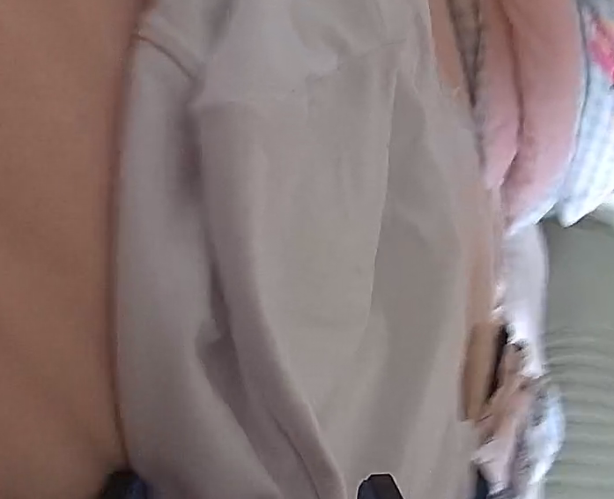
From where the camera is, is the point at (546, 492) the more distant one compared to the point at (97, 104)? yes
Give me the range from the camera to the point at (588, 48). Maybe 0.707 m.
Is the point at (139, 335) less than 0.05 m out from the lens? no
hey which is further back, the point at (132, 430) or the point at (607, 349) I'd go with the point at (607, 349).
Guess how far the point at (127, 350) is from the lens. Looks like 0.101 m.
